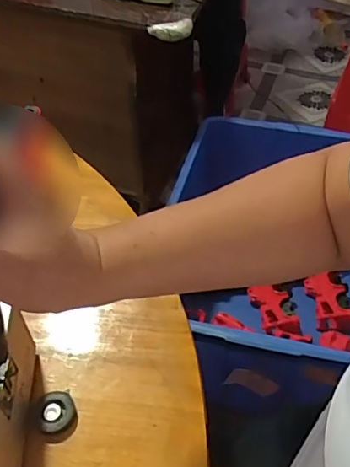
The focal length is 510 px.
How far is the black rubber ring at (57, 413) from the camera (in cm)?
38.5
